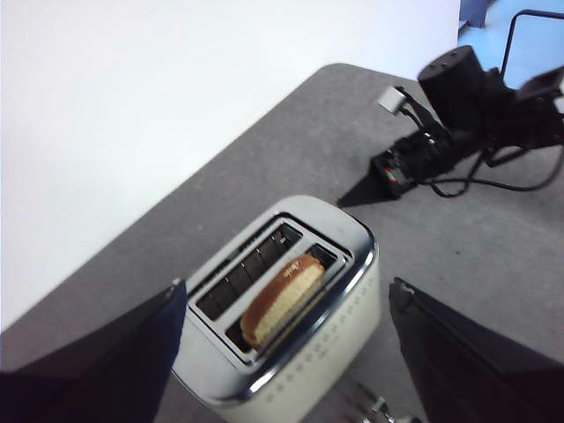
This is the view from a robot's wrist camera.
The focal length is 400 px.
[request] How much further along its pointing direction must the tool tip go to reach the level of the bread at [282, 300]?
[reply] 0.210m
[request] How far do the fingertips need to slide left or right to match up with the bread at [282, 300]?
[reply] Left by 0.006m
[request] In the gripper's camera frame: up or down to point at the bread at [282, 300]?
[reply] Down
